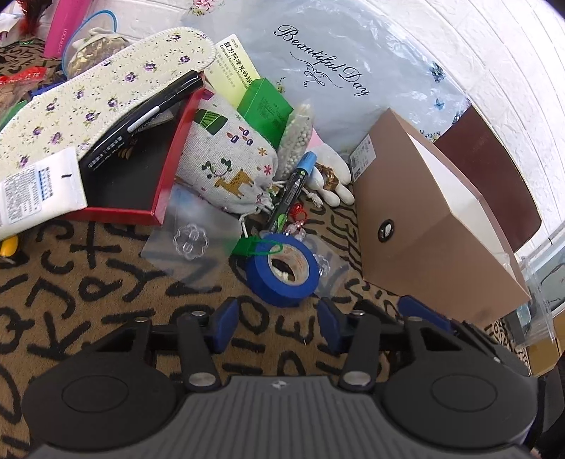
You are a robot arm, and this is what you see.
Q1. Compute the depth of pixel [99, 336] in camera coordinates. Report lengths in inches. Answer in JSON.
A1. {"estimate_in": 4.6}

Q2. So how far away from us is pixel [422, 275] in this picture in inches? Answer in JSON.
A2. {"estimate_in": 9.6}

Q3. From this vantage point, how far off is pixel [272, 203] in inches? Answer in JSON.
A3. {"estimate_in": 9.4}

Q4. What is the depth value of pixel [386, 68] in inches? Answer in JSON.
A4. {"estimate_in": 12.3}

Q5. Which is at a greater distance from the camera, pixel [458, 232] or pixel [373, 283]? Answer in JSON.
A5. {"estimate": "pixel [373, 283]"}

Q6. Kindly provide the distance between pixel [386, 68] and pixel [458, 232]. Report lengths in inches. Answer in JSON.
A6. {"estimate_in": 11.0}

